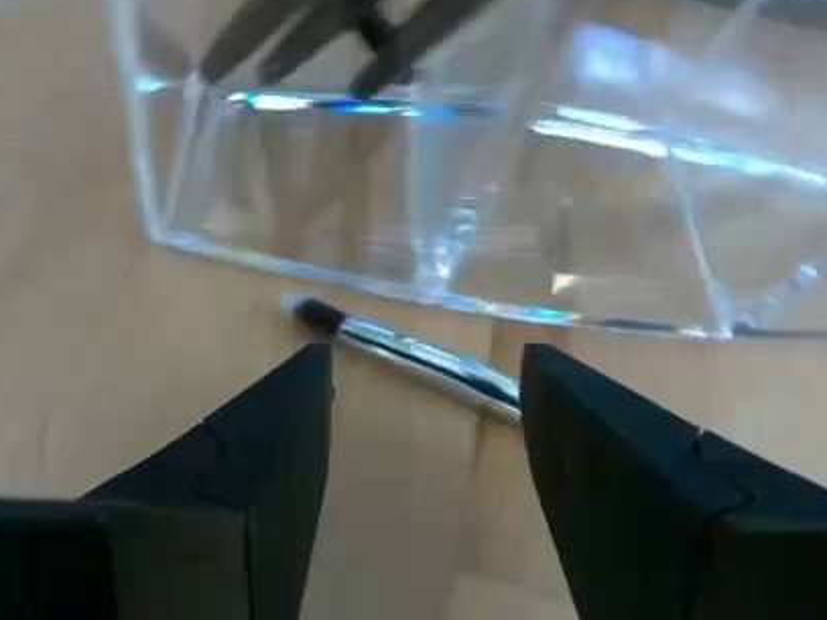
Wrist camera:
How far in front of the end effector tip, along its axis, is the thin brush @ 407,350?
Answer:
1 in
